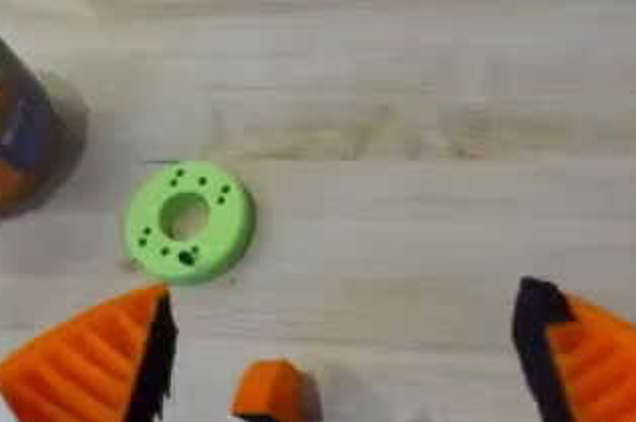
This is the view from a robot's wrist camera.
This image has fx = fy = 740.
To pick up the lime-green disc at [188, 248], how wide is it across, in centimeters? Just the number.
8.8
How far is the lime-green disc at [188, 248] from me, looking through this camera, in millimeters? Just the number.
503
